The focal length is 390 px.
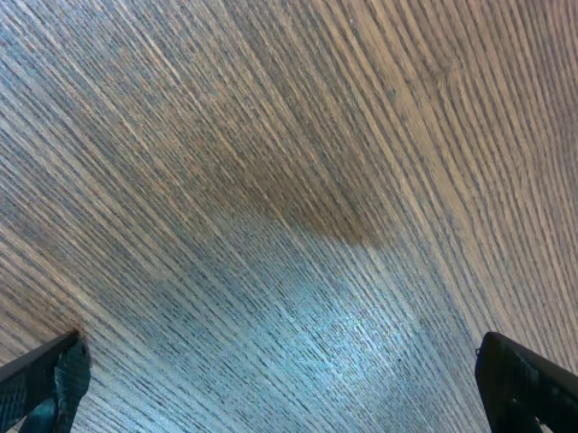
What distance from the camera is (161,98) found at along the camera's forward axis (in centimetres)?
8.5

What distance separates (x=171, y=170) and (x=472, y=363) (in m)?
0.13

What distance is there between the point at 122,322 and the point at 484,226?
0.11 metres

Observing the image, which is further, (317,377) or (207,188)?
(317,377)

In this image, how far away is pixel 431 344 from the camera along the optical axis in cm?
13.5

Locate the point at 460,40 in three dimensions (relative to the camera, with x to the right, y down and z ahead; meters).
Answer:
(0.045, -0.046, 0.103)

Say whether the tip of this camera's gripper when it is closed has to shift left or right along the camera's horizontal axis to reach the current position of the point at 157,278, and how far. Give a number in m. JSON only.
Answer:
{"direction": "left", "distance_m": 0.031}

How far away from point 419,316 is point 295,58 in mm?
90

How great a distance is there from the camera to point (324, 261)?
0.11m

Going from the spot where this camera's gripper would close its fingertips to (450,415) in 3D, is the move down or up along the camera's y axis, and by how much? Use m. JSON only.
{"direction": "down", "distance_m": 0.043}

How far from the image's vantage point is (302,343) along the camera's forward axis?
118mm

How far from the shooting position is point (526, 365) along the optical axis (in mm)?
77

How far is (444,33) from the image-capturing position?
10.1 centimetres

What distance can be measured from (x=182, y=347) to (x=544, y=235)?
125mm

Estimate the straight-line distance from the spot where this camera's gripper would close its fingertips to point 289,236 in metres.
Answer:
0.03

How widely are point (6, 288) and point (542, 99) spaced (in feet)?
0.50

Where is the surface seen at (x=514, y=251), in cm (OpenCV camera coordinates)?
(7.7, 1.2, 13.3)

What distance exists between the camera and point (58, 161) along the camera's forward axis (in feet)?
0.27

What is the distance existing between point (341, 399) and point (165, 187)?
91 millimetres

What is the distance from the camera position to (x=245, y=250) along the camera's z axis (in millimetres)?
103

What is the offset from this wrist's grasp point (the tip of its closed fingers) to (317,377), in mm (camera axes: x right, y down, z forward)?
(11, 17, 29)

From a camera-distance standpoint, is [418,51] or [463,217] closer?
[418,51]

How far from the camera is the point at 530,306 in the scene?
0.14 m

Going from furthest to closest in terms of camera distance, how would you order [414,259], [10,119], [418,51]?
[414,259] > [418,51] > [10,119]

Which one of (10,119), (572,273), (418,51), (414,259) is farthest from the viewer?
(572,273)

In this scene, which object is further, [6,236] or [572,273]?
[572,273]

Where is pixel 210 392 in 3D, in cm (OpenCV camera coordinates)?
(-2.3, 5.2, 11.4)
